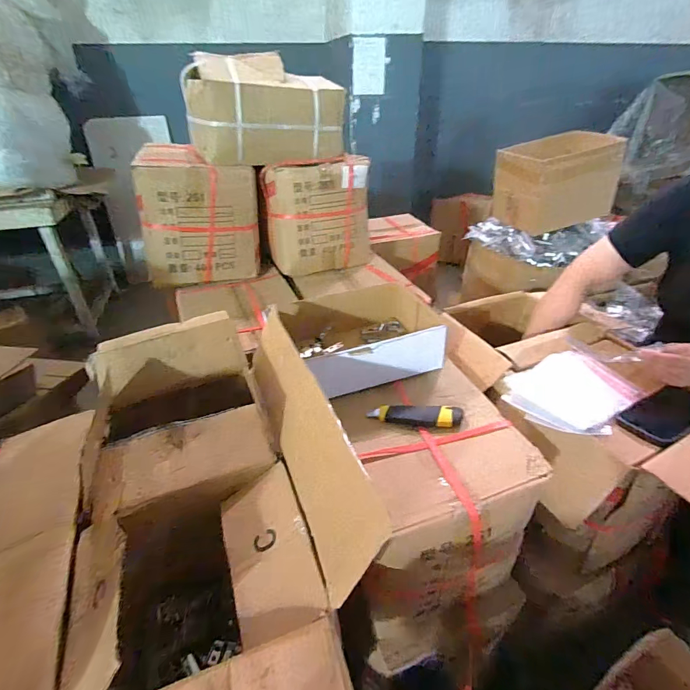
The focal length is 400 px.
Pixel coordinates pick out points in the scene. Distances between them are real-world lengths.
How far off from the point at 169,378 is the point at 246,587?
1.279 feet

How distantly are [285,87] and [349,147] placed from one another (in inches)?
69.78

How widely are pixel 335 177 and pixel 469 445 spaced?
2.648ft

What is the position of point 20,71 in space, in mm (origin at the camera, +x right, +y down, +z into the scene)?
(-1617, -1359, 1968)

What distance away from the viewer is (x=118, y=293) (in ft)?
8.044

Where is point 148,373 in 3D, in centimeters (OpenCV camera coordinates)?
(-35.4, 5.2, 71.2)

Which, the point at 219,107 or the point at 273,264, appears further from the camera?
the point at 273,264

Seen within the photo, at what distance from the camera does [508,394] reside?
68.7cm

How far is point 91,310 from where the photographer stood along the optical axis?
7.499 ft

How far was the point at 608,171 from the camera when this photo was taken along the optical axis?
1.284 meters

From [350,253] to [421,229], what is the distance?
1.496 ft

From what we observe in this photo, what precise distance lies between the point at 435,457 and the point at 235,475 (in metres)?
0.306

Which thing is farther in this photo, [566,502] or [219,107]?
[219,107]

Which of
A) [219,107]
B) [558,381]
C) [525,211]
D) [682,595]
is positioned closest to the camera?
[558,381]

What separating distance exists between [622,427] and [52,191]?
7.684 feet

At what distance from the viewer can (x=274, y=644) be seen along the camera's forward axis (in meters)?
0.409

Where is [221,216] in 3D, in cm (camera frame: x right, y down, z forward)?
(-32.7, -33.9, 104.5)

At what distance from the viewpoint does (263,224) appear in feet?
3.767

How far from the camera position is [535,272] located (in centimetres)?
133.6

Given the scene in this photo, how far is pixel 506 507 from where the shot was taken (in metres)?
0.543

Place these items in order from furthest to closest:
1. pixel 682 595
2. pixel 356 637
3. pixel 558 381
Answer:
pixel 682 595
pixel 558 381
pixel 356 637

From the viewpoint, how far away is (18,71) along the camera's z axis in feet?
6.406

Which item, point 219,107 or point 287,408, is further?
point 219,107
